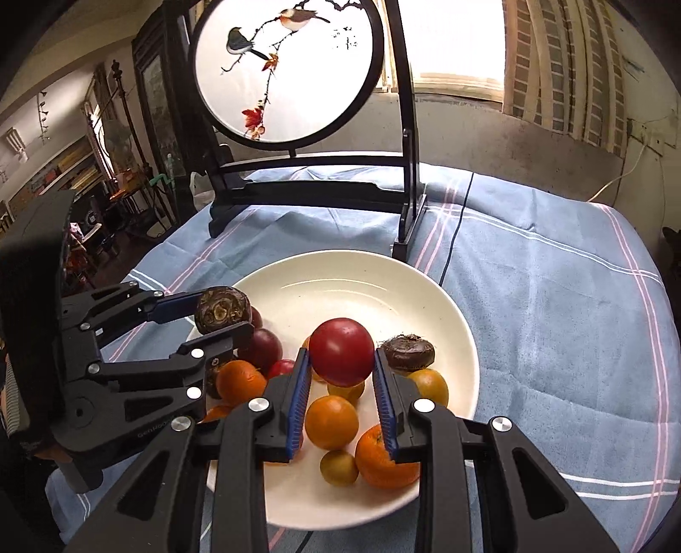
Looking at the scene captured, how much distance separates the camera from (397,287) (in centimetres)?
24.7

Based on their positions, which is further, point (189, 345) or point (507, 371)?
point (507, 371)

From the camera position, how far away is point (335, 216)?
0.401 metres

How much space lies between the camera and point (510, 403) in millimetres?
164

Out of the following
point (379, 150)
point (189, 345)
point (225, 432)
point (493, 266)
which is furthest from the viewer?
point (379, 150)

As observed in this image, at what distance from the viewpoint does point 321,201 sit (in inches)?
14.63

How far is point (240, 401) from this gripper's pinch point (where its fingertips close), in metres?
0.092

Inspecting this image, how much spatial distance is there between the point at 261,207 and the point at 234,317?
0.350m

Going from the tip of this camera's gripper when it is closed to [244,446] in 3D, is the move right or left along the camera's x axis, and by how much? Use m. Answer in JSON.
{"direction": "left", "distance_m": 0.027}

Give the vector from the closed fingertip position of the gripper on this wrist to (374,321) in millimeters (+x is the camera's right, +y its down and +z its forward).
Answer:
(29, -7, 112)

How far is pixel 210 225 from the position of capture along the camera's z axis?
42.8 centimetres

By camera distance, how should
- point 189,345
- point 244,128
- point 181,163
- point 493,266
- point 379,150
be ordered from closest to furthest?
point 189,345 → point 493,266 → point 244,128 → point 379,150 → point 181,163

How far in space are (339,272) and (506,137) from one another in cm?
85.9

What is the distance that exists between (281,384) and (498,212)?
0.401 meters

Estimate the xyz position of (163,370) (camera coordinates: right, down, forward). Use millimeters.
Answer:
(-87, 40, 102)

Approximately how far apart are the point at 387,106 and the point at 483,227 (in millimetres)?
761

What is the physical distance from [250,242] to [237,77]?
0.840 feet

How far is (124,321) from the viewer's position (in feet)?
0.421

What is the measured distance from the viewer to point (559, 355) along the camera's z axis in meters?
0.180

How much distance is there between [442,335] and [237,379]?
6.41 inches

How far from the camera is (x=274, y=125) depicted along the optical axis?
1.011ft

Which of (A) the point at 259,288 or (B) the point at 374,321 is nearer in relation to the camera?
(B) the point at 374,321

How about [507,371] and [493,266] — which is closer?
[507,371]

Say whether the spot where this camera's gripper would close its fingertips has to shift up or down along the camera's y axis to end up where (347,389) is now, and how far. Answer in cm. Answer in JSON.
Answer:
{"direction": "down", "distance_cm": 3.4}

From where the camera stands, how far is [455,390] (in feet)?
0.546

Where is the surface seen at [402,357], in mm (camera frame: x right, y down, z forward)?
(42, 48, 178)

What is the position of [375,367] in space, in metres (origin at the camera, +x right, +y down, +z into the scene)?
(0.015, 0.034, 0.111)
